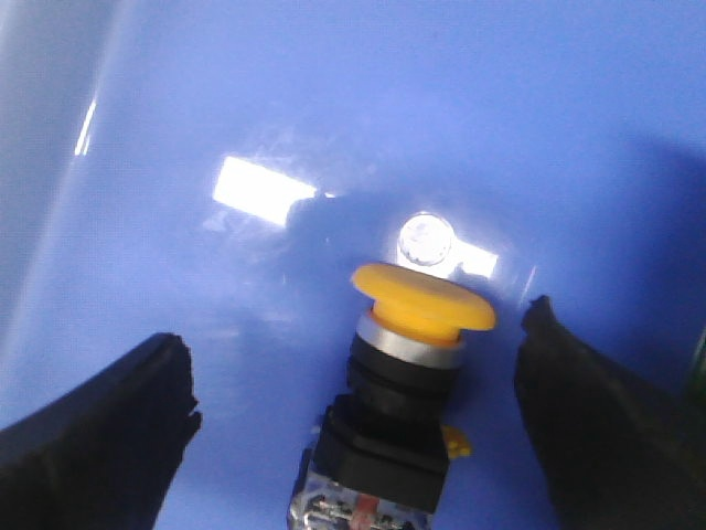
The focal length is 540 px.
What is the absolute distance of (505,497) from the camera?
0.163 meters

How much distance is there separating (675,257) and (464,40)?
8.9cm

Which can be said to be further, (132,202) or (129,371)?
(132,202)

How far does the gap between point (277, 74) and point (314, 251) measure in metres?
0.054

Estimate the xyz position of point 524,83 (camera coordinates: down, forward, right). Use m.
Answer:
(-0.047, 0.161, 0.051)

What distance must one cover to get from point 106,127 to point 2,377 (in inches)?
3.20

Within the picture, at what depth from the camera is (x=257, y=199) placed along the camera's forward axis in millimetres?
164

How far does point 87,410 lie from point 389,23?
5.21 inches

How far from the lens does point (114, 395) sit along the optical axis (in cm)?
8.1

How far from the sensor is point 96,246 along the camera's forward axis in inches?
6.49

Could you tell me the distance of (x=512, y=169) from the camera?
16.2 cm

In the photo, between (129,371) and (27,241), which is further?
(27,241)

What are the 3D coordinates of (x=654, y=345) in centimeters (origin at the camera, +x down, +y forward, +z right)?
(3.1, 16.1, 8.9)

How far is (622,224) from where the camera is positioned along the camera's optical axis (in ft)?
0.527

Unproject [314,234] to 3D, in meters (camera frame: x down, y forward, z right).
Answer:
(-0.002, 0.164, -0.012)

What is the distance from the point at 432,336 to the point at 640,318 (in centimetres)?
7.0

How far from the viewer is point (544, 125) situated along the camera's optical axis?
16.1cm

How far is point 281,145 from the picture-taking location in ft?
0.536

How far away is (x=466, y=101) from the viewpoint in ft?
0.531

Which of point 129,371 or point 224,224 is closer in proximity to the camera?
point 129,371

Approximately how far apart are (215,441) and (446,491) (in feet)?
0.234
